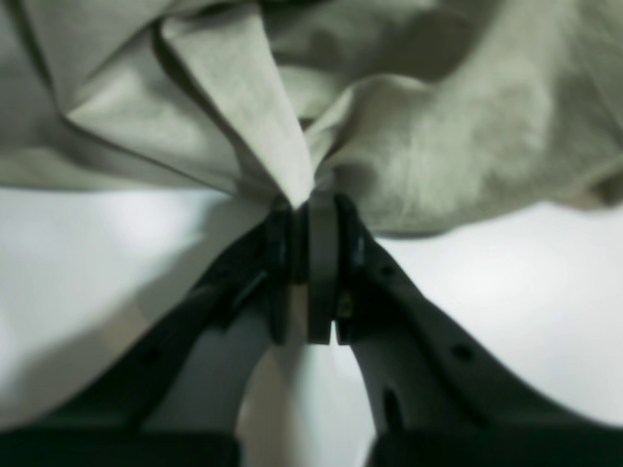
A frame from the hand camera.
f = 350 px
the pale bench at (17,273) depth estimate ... 5 in
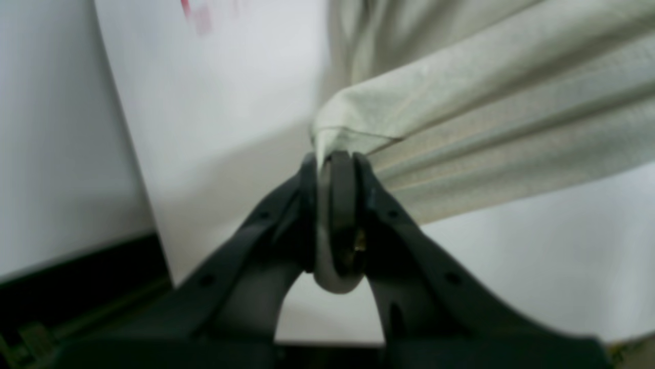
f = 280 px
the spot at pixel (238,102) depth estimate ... 12 in
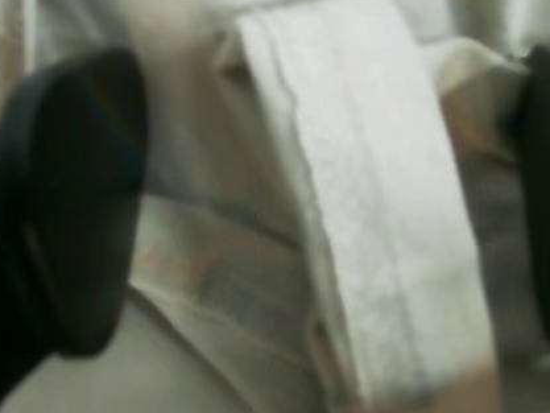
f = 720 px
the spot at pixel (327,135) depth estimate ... 3 in
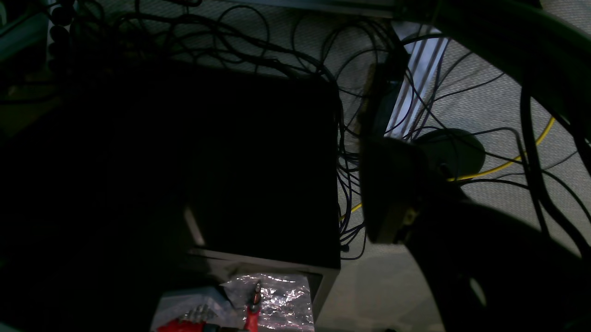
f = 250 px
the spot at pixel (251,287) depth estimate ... 11 in
